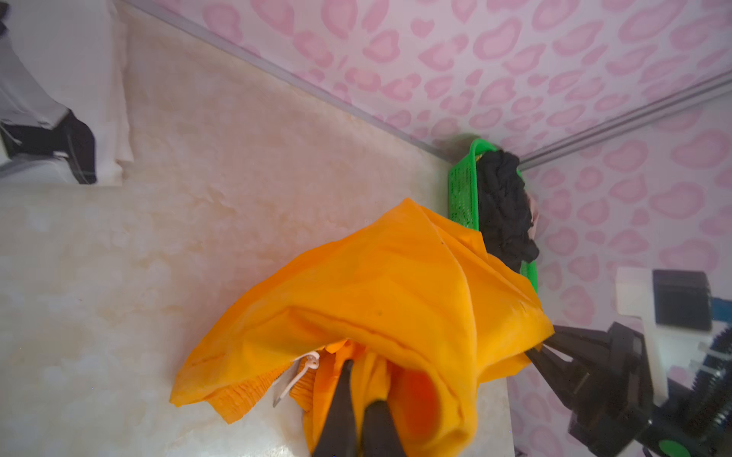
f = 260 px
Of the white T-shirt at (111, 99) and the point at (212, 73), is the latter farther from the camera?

Yes.

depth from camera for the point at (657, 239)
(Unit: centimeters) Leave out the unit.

52.7

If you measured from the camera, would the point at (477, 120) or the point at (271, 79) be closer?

point at (271, 79)

